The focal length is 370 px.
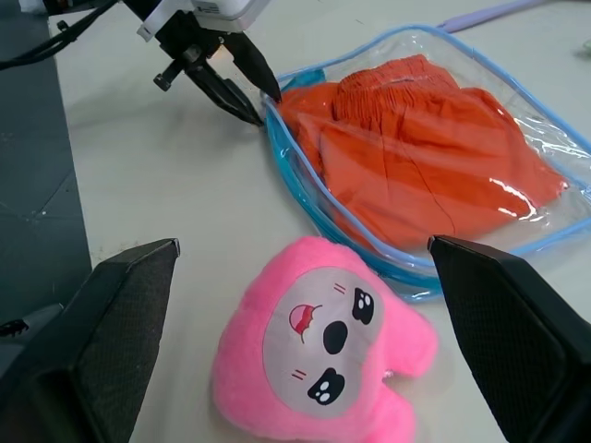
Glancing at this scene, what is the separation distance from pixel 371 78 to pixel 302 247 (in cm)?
20.5

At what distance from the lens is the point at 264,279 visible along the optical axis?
6.62 inches

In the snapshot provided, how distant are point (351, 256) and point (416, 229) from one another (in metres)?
0.079

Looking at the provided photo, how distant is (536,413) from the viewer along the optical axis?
0.061 metres

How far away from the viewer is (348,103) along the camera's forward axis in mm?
305

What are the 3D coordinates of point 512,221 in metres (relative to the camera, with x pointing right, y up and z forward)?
(0.147, 0.000, 0.240)

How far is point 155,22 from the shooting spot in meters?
0.248

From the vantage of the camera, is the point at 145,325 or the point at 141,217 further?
the point at 141,217

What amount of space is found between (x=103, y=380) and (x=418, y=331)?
0.471 feet

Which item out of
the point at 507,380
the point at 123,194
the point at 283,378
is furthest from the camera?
the point at 123,194

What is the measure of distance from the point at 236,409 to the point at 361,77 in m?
0.282

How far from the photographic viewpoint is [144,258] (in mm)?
81

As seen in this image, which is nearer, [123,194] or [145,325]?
[145,325]

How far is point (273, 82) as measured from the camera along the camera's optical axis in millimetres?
304

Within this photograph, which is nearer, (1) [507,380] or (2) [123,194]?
(1) [507,380]

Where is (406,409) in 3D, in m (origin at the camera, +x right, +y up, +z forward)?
(0.052, -0.084, 0.161)

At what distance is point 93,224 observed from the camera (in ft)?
0.978

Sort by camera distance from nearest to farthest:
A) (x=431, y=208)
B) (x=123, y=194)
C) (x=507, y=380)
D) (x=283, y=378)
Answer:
(x=507, y=380), (x=283, y=378), (x=431, y=208), (x=123, y=194)

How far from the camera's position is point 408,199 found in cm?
24.8

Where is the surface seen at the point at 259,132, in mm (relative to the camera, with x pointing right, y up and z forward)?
(-30, 85, 350)

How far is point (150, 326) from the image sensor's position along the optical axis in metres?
0.081

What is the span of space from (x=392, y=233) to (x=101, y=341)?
19.9cm

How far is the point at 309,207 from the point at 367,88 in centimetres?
12.2
